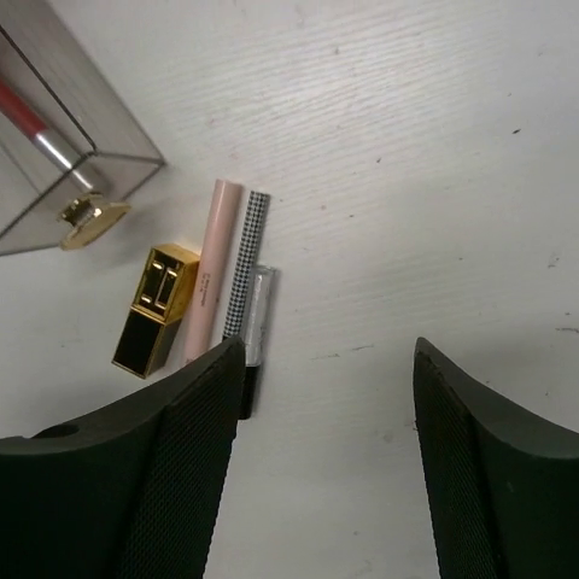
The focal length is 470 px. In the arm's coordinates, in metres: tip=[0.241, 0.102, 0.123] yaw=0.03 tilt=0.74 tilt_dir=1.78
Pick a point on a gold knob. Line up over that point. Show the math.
Gold knob: at (88, 217)
Spot straight below the gripper: (370, 293)
Gap right in the picture ≈ -0.133 m
Gap up in the picture ≈ 0.040 m
Picture right, in the arm's axes = (cos(yaw), sin(yaw)) = (cos(0.03), sin(0.03)) = (1.000, 0.030)
Picture up, in the arm's axes = (-sin(yaw), cos(yaw)) = (-0.030, 1.000)
Move = gap right × picture right + gap up × picture up = -0.133 × (1.000, 0.030) + 0.040 × (-0.030, 1.000) = (-0.134, 0.036) m
New position = tip + move = (0.241, 0.102) + (-0.134, 0.036) = (0.107, 0.138) m
Length of the move = √((-0.134)² + 0.036²) = 0.139 m
Lined up already (within 0.02 m)? 0.139 ≥ 0.02, so no
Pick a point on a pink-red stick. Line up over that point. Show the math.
Pink-red stick: at (1, 98)
Spot straight below the gripper: (370, 293)
Gap right in the picture ≈ -0.201 m
Gap up in the picture ≈ 0.104 m
Picture right, in the arm's axes = (cos(yaw), sin(yaw)) = (cos(0.03), sin(0.03)) = (1.000, 0.030)
Picture up, in the arm's axes = (-sin(yaw), cos(yaw)) = (-0.030, 1.000)
Move = gap right × picture right + gap up × picture up = -0.201 × (1.000, 0.030) + 0.104 × (-0.030, 1.000) = (-0.204, 0.098) m
New position = tip + move = (0.241, 0.102) + (-0.204, 0.098) = (0.037, 0.200) m
Length of the move = √((-0.204)² + 0.098²) = 0.226 m
Lined up already (within 0.02 m)? 0.226 ≥ 0.02, so no
